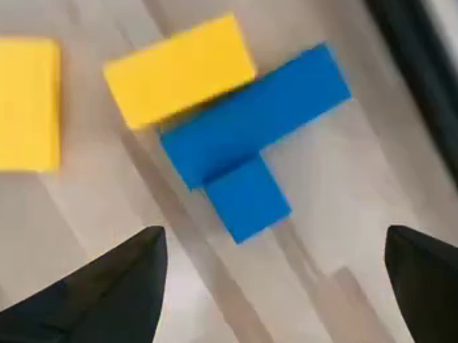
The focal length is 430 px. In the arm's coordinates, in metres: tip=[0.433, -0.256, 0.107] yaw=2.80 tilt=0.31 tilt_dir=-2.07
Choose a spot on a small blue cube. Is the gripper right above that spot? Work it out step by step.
Small blue cube: pixel (245, 200)
Spot straight below the gripper: (257, 202)
Gap right in the picture ≈ -0.004 m
Gap up in the picture ≈ 0.001 m
Picture right, in the arm's axes = (cos(yaw), sin(yaw)) = (cos(2.80), sin(2.80)) = (-0.942, 0.335)
Picture up, in the arm's axes = (-sin(yaw), cos(yaw)) = (-0.335, -0.942)
Move = gap right × picture right + gap up × picture up = -0.004 × (-0.942, 0.335) + 0.001 × (-0.335, -0.942) = (0.003, -0.002) m
Target = tip + move = (0.433, -0.256) + (0.003, -0.002) = (0.436, -0.258) m
Length of the move = √(0.003² + (-0.002)²) = 0.004 m
Lined up (within 0.02 m)? 0.004 < 0.02, so yes
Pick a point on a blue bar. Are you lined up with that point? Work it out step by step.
Blue bar: pixel (259, 111)
Spot straight below the gripper: (257, 202)
Gap right in the picture ≈ 0.002 m
Gap up in the picture ≈ 0.041 m
Picture right, in the arm's axes = (cos(yaw), sin(yaw)) = (cos(2.80), sin(2.80)) = (-0.942, 0.335)
Picture up, in the arm's axes = (-sin(yaw), cos(yaw)) = (-0.335, -0.942)
Move = gap right × picture right + gap up × picture up = 0.002 × (-0.942, 0.335) + 0.041 × (-0.335, -0.942) = (-0.016, -0.038) m
Target = tip + move = (0.433, -0.256) + (-0.016, -0.038) = (0.417, -0.294) m
Length of the move = √((-0.016)² + (-0.038)²) = 0.041 m
Lined up (within 0.02 m)? 0.041 ≥ 0.02, so no
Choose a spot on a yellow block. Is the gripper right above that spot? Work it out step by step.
Yellow block: pixel (179, 69)
Spot straight below the gripper: (257, 202)
Gap right in the picture ≈ -0.033 m
Gap up in the picture ≈ 0.058 m
Picture right, in the arm's axes = (cos(yaw), sin(yaw)) = (cos(2.80), sin(2.80)) = (-0.942, 0.335)
Picture up, in the arm's axes = (-sin(yaw), cos(yaw)) = (-0.335, -0.942)
Move = gap right × picture right + gap up × picture up = -0.033 × (-0.942, 0.335) + 0.058 × (-0.335, -0.942) = (0.012, -0.066) m
Target = tip + move = (0.433, -0.256) + (0.012, -0.066) = (0.445, -0.322) m
Length of the move = √(0.012² + (-0.066)²) = 0.067 m
Lined up (within 0.02 m)? 0.067 ≥ 0.02, so no
